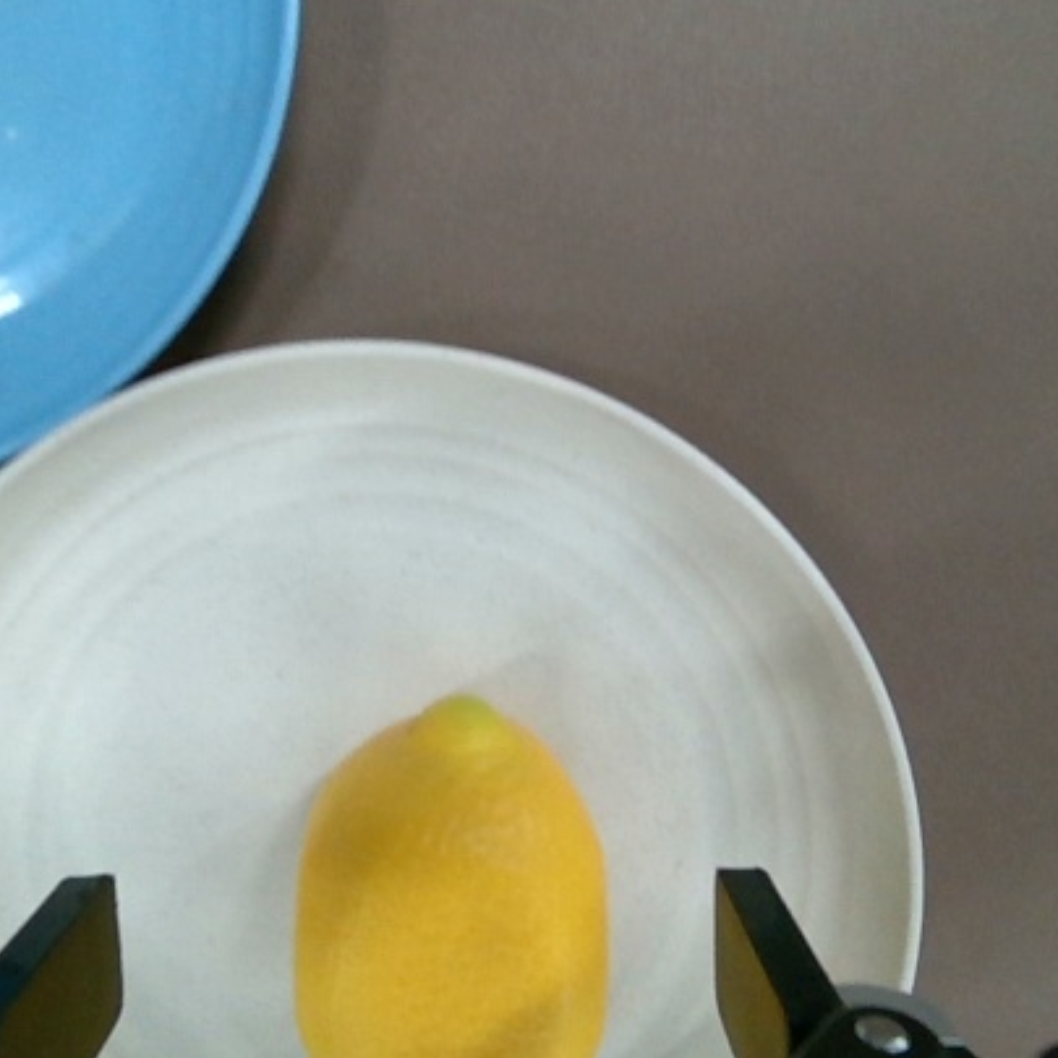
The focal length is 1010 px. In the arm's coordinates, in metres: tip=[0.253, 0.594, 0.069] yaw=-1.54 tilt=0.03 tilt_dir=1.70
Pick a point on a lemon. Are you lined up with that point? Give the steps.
Lemon: at (450, 923)
Spot straight below the gripper: (430, 818)
Error right in the picture ≈ 0.003 m
Error up in the picture ≈ -0.018 m
Picture right, in the arm's axes = (cos(yaw), sin(yaw)) = (cos(-1.54), sin(-1.54)) = (0.031, -1.000)
Picture up, in the arm's axes = (-sin(yaw), cos(yaw)) = (1.000, 0.031)
Move = error right * picture right + error up * picture up = 0.003 * (0.031, -1.000) + (-0.018) * (1.000, 0.031) = (-0.018, -0.004) m
New position = tip + move = (0.253, 0.594) + (-0.018, -0.004) = (0.235, 0.590) m
Distance to move = sqrt((-0.018)^2 + (-0.004)^2) = 0.018 m
Lined up (within 0.02 m)? 0.018 < 0.02, so yes
